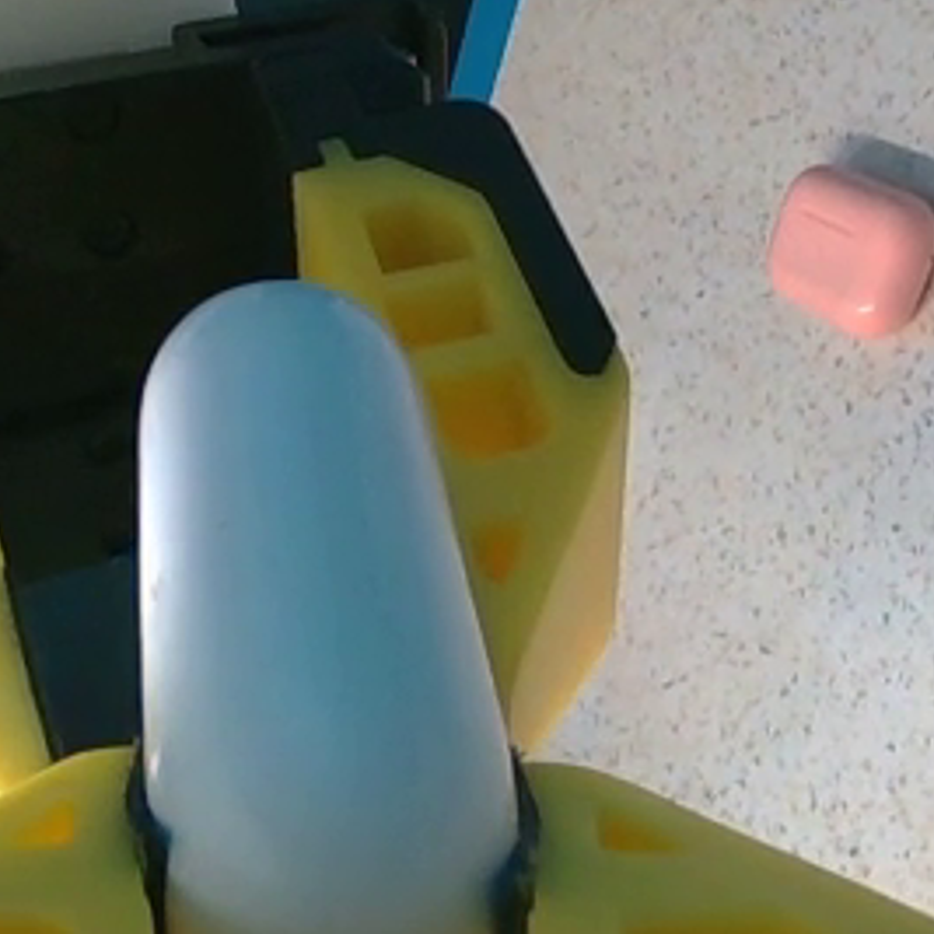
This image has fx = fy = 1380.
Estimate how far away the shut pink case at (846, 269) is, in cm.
40.5
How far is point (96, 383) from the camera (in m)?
0.171
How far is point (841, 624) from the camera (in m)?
0.411
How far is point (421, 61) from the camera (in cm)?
17.8
